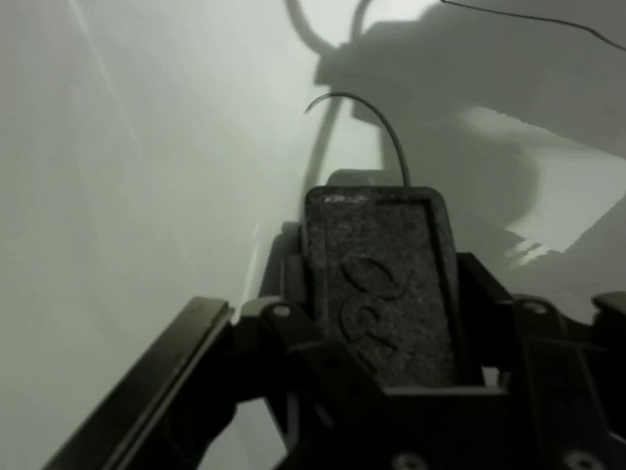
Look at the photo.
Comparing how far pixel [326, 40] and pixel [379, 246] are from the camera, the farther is pixel [326, 40].
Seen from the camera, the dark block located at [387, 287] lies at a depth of 15.1 centimeters.
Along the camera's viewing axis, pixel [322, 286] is 14.9 centimeters out.
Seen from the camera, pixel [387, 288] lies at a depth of 15.1 centimeters.
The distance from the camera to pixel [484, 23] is 27.5 centimeters.
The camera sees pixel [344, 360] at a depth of 9.5 centimeters.
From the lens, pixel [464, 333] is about 14.4 centimeters away.
